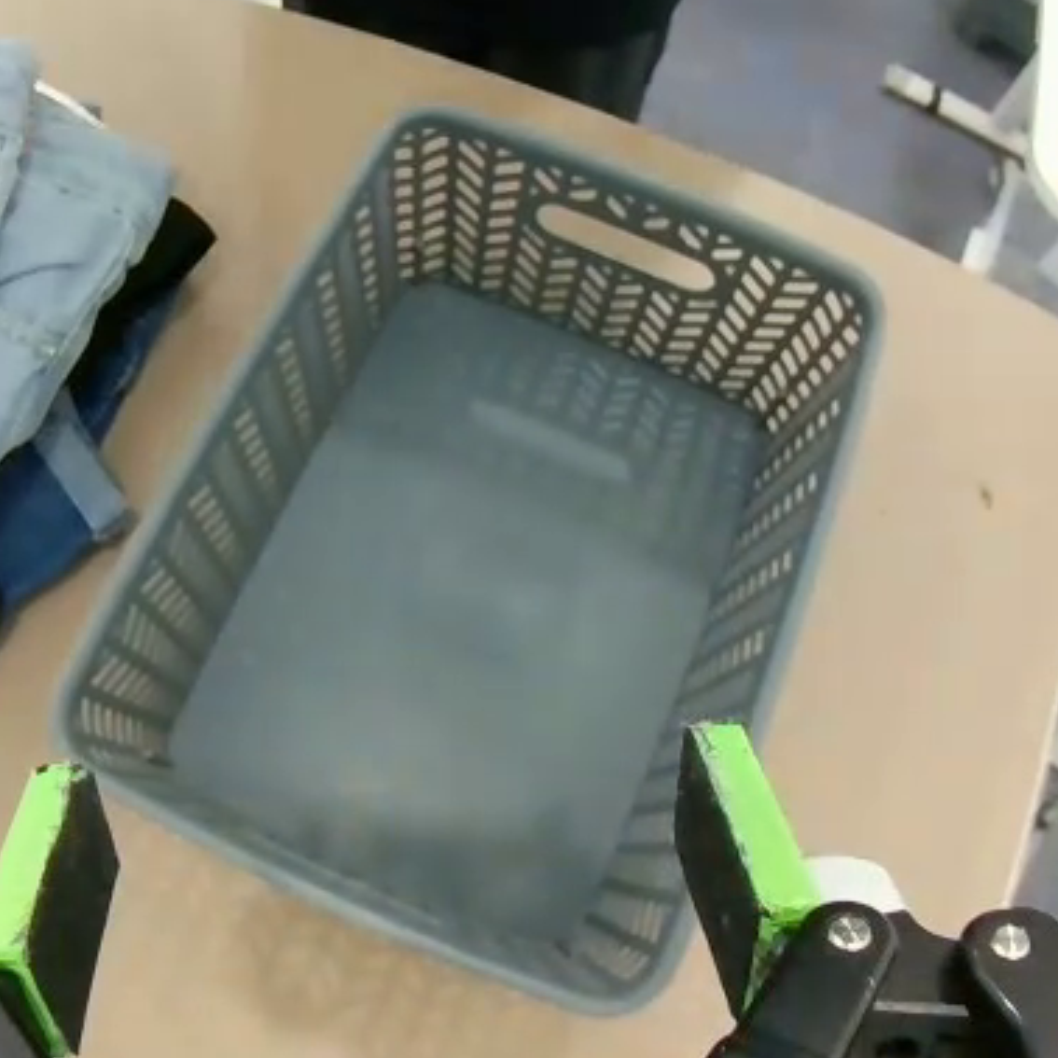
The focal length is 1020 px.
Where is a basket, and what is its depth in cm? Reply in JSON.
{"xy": [485, 530], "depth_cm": 47.1}
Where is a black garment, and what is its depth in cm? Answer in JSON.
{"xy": [591, 74], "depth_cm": 74.2}
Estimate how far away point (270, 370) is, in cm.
38.2
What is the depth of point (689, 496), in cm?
48.0
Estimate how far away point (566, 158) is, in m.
0.401
